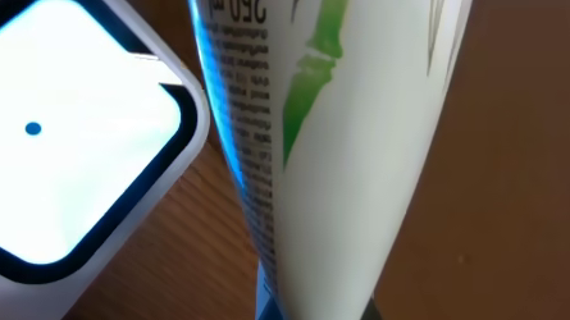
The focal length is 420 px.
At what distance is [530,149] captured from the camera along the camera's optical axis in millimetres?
199

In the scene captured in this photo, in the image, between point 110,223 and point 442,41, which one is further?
point 110,223

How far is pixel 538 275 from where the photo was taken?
10.44 inches

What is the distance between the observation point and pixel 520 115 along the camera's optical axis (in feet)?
0.619

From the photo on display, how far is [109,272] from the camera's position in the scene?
22.1 centimetres

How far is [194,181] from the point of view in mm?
270

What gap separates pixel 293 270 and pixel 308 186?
0.015 m

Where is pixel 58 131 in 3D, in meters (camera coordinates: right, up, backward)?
(-0.073, 0.009, -0.141)

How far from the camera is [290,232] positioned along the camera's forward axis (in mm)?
63

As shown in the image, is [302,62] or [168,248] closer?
[302,62]

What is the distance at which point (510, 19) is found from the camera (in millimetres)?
160

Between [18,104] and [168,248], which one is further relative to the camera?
[168,248]

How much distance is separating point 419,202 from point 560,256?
93mm

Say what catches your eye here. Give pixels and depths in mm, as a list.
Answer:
- lit scanner (36, 156): 138 mm
- white tube (337, 118): 57 mm

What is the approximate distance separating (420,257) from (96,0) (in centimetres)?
25.6

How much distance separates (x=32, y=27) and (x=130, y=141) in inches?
1.81

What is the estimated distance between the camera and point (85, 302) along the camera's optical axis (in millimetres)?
210

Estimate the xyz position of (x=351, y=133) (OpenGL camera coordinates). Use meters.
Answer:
(0.009, 0.004, -0.058)
